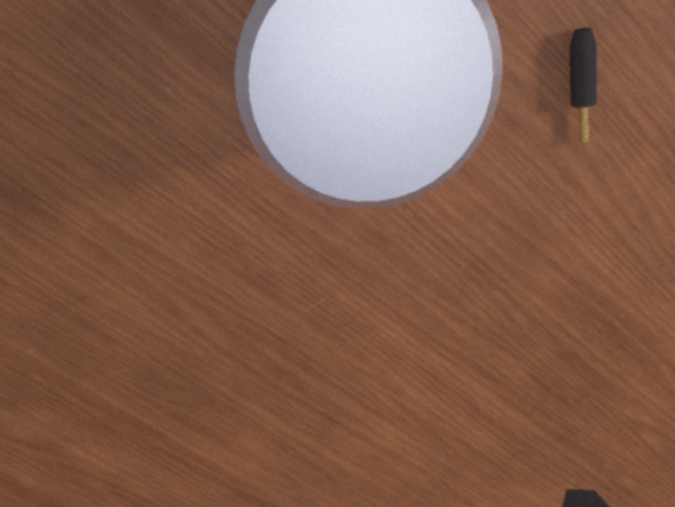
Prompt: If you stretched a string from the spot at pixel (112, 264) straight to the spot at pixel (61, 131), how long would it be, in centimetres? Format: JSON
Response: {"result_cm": 6.8}

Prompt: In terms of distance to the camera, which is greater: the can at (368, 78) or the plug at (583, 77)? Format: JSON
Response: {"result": "plug"}

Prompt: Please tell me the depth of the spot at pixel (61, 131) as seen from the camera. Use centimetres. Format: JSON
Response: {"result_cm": 26.9}

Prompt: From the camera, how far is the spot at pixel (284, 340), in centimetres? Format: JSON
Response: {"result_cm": 32.6}

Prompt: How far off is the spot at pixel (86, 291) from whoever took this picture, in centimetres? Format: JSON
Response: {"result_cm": 30.5}

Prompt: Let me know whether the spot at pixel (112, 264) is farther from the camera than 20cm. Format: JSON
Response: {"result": true}

